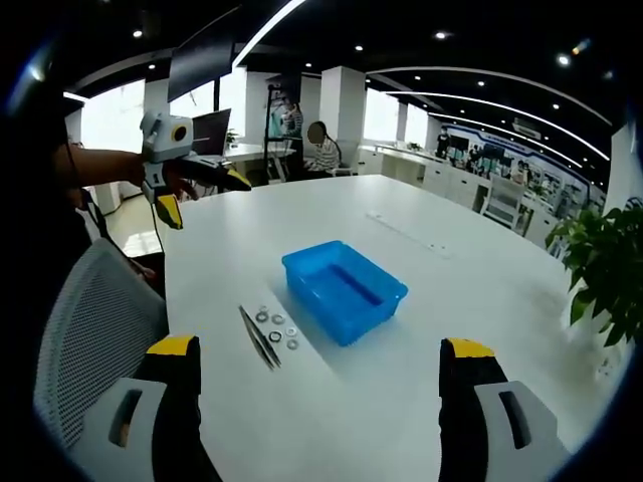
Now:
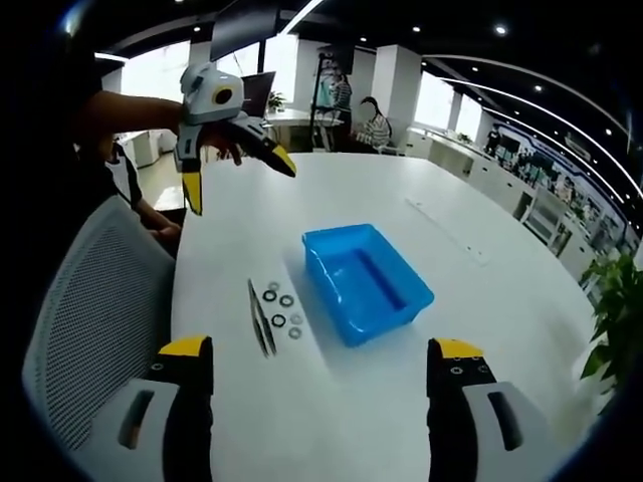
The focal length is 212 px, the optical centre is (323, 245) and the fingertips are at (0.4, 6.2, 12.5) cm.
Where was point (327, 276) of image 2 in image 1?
[310, 290]
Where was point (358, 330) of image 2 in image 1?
[348, 327]
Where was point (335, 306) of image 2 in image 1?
[322, 314]
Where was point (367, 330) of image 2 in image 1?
[354, 326]
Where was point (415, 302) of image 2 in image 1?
[391, 297]
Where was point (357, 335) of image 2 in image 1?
[347, 333]
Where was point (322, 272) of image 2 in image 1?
[304, 288]
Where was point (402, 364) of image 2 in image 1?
[391, 353]
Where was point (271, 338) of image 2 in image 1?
[273, 352]
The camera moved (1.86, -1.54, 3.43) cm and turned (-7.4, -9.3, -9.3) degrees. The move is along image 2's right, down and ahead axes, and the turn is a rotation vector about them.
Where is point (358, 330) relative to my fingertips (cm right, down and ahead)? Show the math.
Same point in image 1: (348, 327)
Lens distortion: small
Without the rotation = (348, 327) rotated by (7.4, 9.3, 9.3) degrees = (371, 304)
Disparity in y = 304 - 330 = -26 px
Pixels from centre = 304 - 245 = 59 px
Depth = (focal length * move down - pixels from centre * move ahead) / disparity = (212 * (-1.54) - 59 * 3.43) / (-26) = (-326.48 - 202.37) / (-26) = -528.85 / (-26) = 20.3 cm
Right of the camera ~ 3.6 cm
Down from the camera ~ 8.8 cm
Offset = (right, down, depth) - fingertips = (3.6, 8.8, 20.3) - (0.4, 6.2, 12.5) = (3.2, 2.6, 7.8) cm
Between the fingers? no
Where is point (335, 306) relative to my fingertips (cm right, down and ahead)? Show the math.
Same point in image 1: (322, 314)
Lens distortion: small
Without the rotation = (322, 314) rotated by (7.4, 9.3, 9.3) degrees = (347, 287)
Disparity in y = 287 - 306 = -19 px
Pixels from centre = 287 - 245 = 42 px
Depth = (focal length * move down - pixels from centre * move ahead) / disparity = (212 * (-1.54) - 42 * 3.43) / (-19) = (-326.48 - 144.06) / (-19) = -470.54 / (-19) = 24.8 cm
Right of the camera ~ 1.4 cm
Down from the camera ~ 7.4 cm
Offset = (right, down, depth) - fingertips = (1.4, 7.4, 24.8) - (0.4, 6.2, 12.5) = (1.0, 1.2, 12.3) cm
Between the fingers? no
